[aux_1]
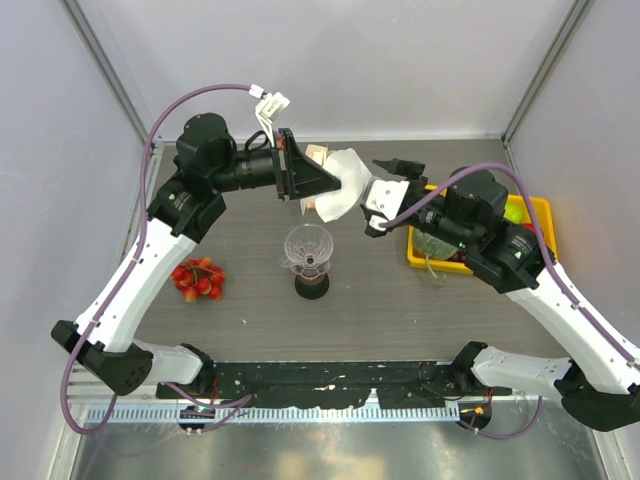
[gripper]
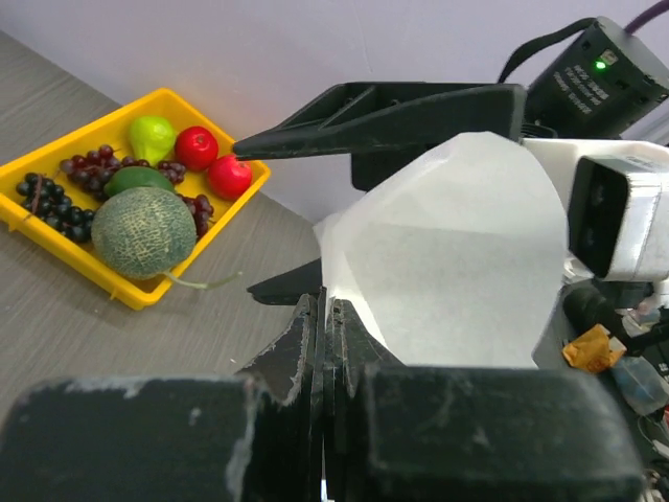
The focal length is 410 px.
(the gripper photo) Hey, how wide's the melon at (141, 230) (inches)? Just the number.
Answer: 4.7
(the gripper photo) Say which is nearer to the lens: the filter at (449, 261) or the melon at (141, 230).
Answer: filter
